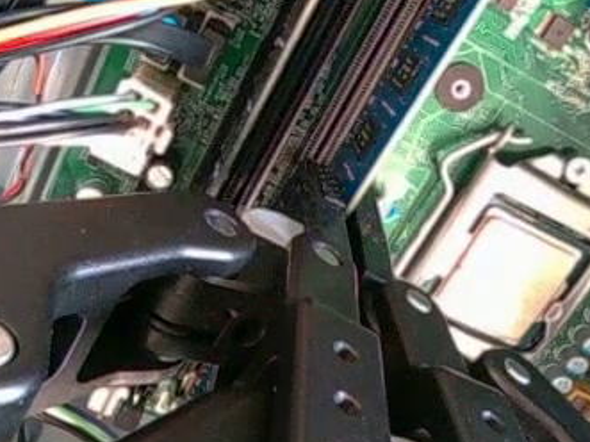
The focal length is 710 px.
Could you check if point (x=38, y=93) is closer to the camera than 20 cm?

yes

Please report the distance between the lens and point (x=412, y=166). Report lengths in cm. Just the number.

18.5

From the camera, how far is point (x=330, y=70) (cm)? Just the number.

16.9

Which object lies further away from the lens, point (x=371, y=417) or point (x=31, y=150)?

point (x=31, y=150)

